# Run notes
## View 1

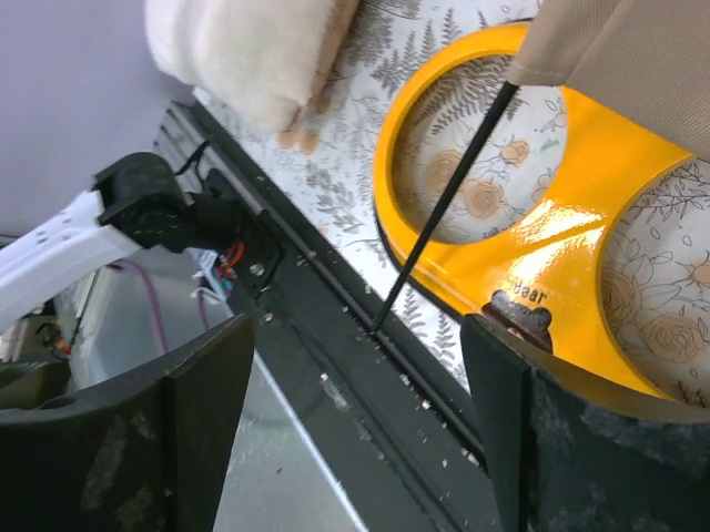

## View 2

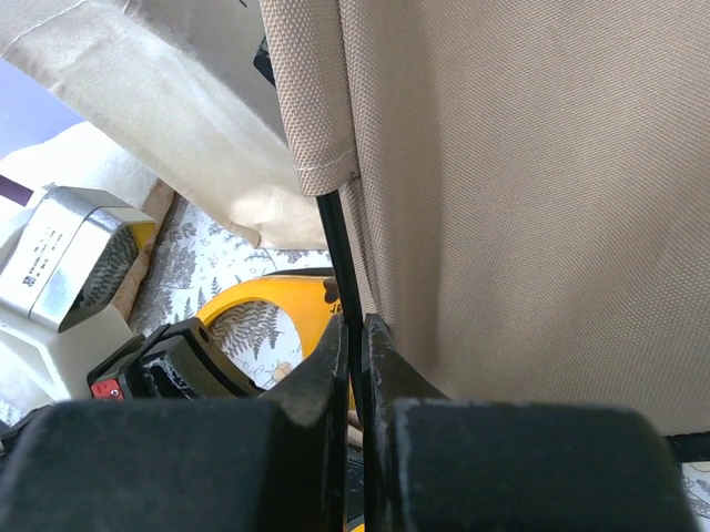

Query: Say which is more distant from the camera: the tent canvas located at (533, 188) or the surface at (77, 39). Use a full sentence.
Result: Measured from the camera, the farther of the tent canvas located at (533, 188) and the surface at (77, 39) is the surface at (77, 39).
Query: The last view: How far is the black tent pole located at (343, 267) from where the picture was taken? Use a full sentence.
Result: From the lens, the black tent pole located at (343, 267) is about 12.1 centimetres away.
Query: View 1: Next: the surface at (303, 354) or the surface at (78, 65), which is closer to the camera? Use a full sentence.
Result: Looking at the surface at (303, 354) and the surface at (78, 65), the camera sits closer to the surface at (303, 354).
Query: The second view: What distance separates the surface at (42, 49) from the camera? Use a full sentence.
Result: Relative to the camera, the surface at (42, 49) sits at a depth of 25.3 centimetres.
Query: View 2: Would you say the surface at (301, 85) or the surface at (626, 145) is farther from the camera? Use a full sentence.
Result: Of the surface at (301, 85) and the surface at (626, 145), the one farther from the camera is the surface at (626, 145).
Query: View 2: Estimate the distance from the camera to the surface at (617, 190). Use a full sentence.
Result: The surface at (617, 190) appears at a camera distance of 13.0 centimetres.
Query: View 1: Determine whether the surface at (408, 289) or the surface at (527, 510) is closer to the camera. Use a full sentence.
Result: Of the surface at (408, 289) and the surface at (527, 510), the lower depth value goes to the surface at (527, 510).
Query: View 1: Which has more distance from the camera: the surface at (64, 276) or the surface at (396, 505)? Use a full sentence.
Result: From the camera's viewpoint, the farther of the surface at (396, 505) and the surface at (64, 276) is the surface at (64, 276).
